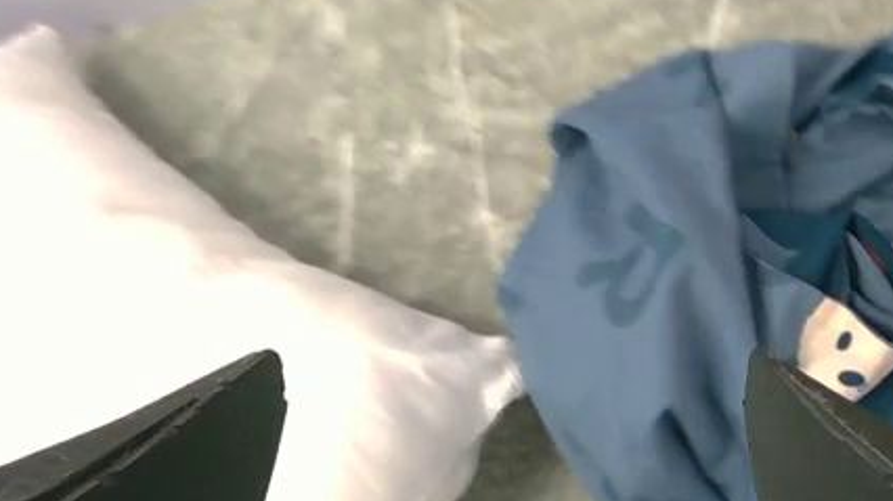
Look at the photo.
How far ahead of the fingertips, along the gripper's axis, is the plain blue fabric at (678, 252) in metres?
0.123m
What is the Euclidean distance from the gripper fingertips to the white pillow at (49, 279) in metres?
0.410m
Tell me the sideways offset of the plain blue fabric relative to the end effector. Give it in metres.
Right by 0.057m
